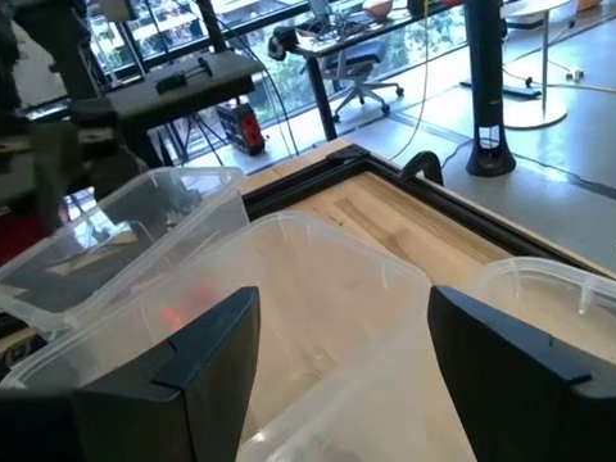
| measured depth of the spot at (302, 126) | 11.3 feet |
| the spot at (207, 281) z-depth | 1.2 feet |
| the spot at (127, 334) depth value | 1.1 feet |
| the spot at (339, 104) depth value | 11.5 feet |
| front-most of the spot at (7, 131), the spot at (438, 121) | the spot at (7, 131) |
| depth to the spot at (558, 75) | 10.1 feet |
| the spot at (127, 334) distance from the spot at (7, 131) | 0.6 feet |
